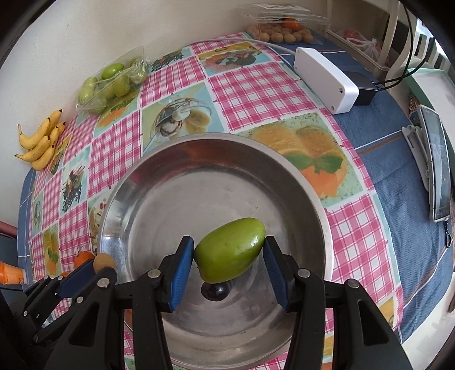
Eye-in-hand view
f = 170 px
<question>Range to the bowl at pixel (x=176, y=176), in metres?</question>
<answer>about 0.19 metres</answer>
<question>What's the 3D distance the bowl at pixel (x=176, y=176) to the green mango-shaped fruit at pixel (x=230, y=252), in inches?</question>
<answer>about 5 inches</answer>
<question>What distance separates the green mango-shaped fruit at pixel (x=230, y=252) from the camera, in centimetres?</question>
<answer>about 11 centimetres</answer>
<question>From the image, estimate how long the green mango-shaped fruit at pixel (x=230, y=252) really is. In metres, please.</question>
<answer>about 0.05 metres</answer>
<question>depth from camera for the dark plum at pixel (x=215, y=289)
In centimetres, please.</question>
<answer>about 13 centimetres</answer>
